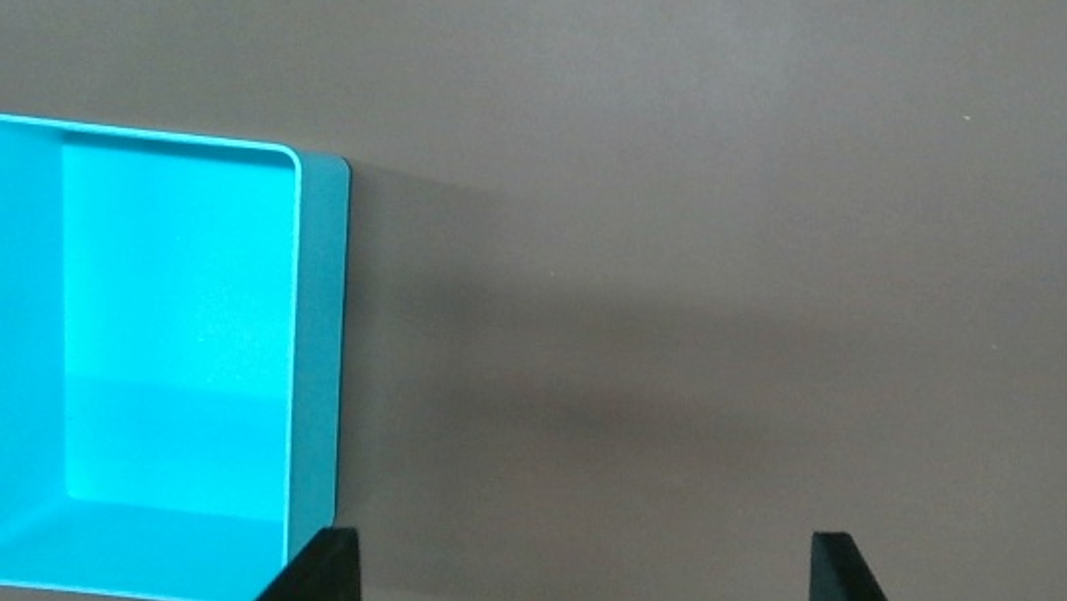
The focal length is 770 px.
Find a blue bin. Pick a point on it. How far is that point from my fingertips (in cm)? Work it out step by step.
Where the fingertips would meet: pixel (588, 547), depth: about 16.4 cm
Blue bin: pixel (172, 265), depth: about 59.0 cm
Ahead = object depth - fingertip depth = 59.0 - 16.4 = 42.6 cm
Right of the fingertips: about -35.1 cm
Down from the fingertips: about -5.7 cm
Straight-line distance = sqrt(ahead^2 + right^2 + down^2) = sqrt(42.6^2 + (-35.1)^2 + (-5.7)^2) = 55.5 cm
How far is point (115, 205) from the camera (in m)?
0.584
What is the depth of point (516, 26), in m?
0.559
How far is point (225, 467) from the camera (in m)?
0.612
